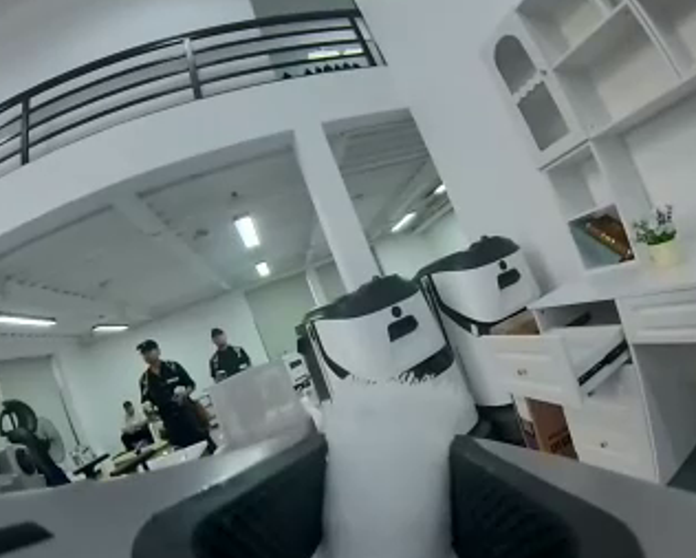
What is the depth value of the drawer at column 578, row 367?
a: 2.5ft
b: 3.5ft
c: 1.3ft
d: 1.8ft

a

Using depth, how far is the wad at column 386, row 486 from the drawer at column 578, row 367?
a: 6.4ft
b: 3.0ft
c: 2.0ft
d: 4.4ft

b

Estimate the distance between the camera and the wad at column 386, row 486.
a: 0.3ft
b: 0.1ft
c: 1.4ft
d: 0.7ft

a

whats closer to the camera the spot at pixel column 221, row 36 or the spot at pixel column 567, row 36
a: the spot at pixel column 221, row 36
b: the spot at pixel column 567, row 36

b

So how far away from us is the spot at pixel column 194, row 56 in this picture?
a: 3.8ft
b: 8.2ft

b

Is it the case that the spot at pixel column 291, row 261 lies farther from the camera than the spot at pixel column 190, row 69?
a: No
b: Yes

b

